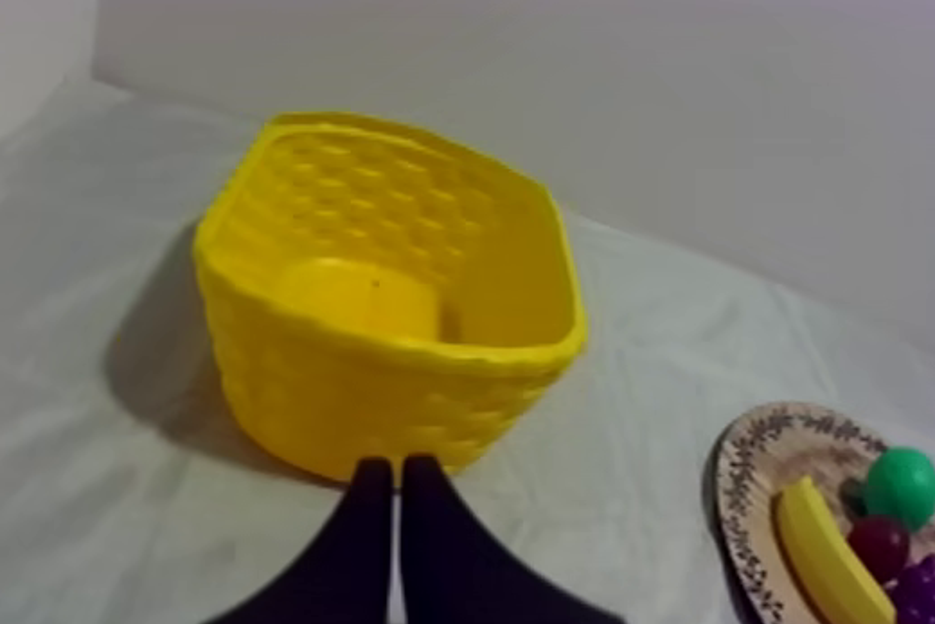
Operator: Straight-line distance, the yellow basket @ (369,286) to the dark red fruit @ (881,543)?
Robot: ~40.9 centimetres
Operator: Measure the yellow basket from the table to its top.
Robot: It stands 11.3 centimetres high.
